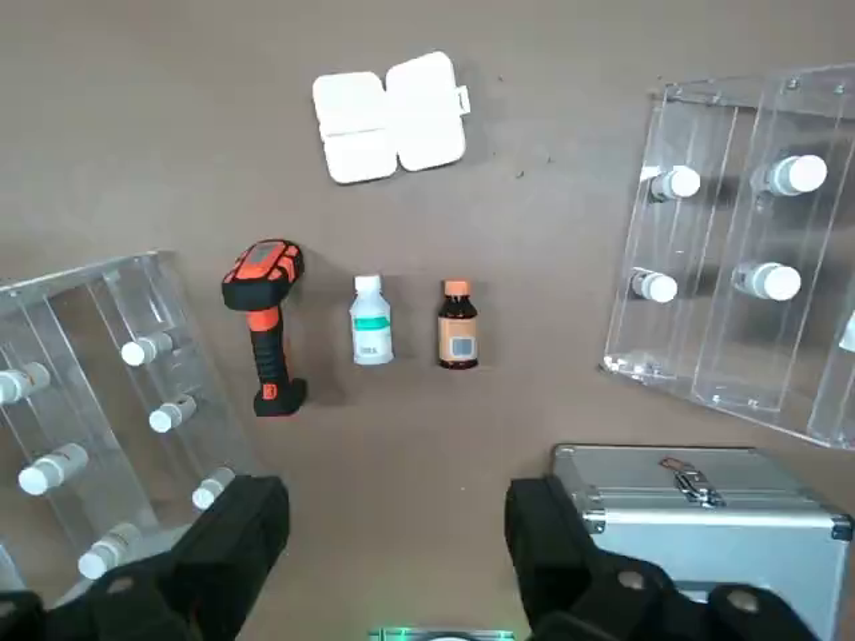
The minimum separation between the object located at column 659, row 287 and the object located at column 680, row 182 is 0.074 metres.
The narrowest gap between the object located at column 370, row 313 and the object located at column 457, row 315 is 0.054 metres.
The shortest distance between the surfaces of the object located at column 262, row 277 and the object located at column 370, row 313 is 0.059 metres.
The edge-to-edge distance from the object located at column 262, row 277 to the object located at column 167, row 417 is 0.113 metres.
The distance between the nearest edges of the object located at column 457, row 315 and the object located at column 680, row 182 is 0.218 metres.
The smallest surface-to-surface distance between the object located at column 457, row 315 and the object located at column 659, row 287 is 0.176 metres.
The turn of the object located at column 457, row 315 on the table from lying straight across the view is 89 deg.
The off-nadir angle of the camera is 12 deg.
